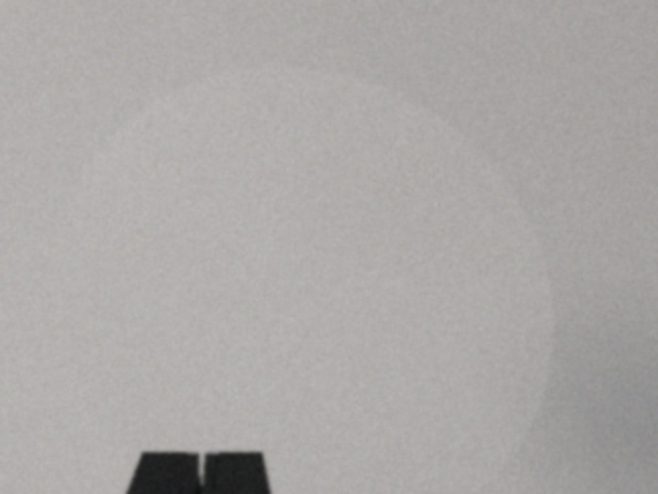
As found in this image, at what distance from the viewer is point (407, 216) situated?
25.2 centimetres

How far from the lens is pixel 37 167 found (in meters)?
0.264

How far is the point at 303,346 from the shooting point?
26.9cm

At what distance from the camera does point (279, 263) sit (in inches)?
10.34

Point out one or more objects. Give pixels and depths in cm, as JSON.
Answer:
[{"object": "plate", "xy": [344, 228], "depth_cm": 25.6}]

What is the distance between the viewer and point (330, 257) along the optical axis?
259 millimetres

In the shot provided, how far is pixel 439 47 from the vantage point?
234 mm

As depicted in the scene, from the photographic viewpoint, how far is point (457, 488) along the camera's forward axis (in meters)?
0.273
